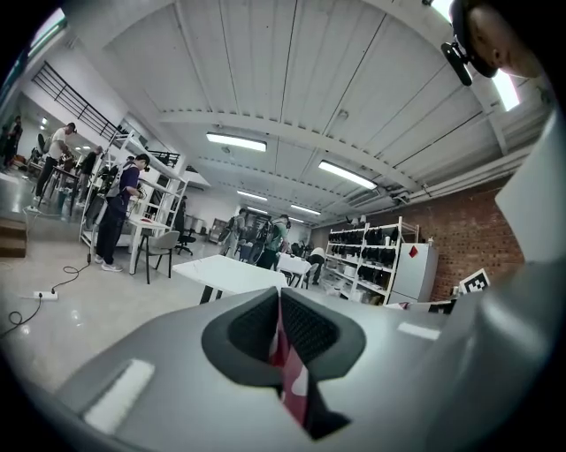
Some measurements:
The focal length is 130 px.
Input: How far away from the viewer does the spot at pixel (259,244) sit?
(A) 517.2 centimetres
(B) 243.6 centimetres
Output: B
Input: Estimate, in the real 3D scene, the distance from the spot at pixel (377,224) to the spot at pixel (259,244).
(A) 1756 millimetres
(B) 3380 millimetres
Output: B
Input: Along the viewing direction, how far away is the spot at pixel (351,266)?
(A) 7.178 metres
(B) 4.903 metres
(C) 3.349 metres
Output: C
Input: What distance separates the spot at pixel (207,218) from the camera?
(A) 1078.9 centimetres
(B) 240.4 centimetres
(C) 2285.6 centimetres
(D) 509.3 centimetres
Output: D
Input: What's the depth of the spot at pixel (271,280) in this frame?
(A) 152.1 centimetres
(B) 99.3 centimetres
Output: B
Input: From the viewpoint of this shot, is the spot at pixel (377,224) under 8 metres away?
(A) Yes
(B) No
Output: A
